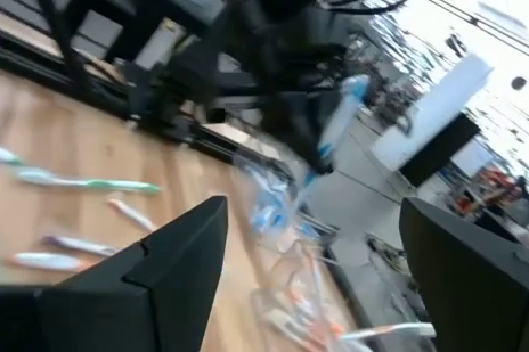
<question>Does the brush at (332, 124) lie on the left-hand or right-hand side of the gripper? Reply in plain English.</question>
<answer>Aligning the TCP with the brush at (332, 124) requires a shift to the right.</answer>
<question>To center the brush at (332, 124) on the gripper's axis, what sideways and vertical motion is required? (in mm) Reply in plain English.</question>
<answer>Aligning the claw with the brush at (332, 124) in the gripper frame takes 39 millimeters to the right and 46 millimeters down.</answer>
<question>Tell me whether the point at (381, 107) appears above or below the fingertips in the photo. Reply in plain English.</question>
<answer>The point at (381, 107) appears above the fingertips in the photo.</answer>
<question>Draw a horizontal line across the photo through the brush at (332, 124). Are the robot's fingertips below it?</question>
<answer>Yes.</answer>
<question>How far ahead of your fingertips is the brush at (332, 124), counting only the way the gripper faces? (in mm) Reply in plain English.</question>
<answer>To be level with the brush at (332, 124), the gripper must still advance 240 millimeters.</answer>
